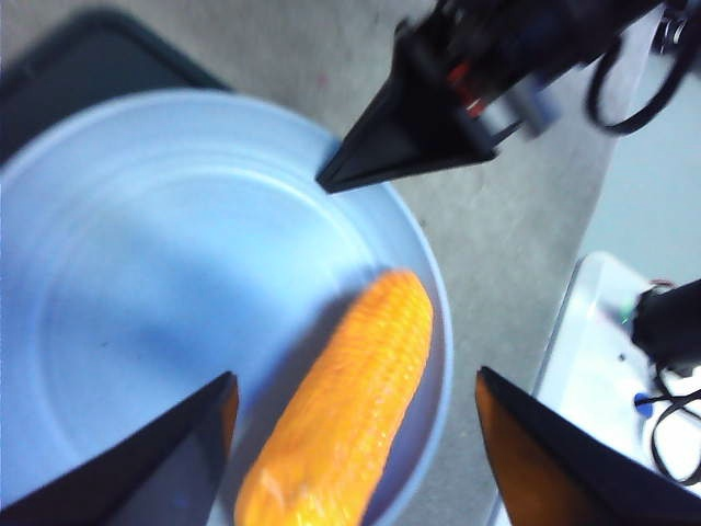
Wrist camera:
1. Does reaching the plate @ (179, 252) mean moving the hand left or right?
Should be left.
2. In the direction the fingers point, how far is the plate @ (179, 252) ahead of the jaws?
Still 4.8 in.
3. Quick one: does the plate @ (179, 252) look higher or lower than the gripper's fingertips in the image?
The plate @ (179, 252) is higher in the image.
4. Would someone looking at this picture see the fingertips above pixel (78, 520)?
Yes.
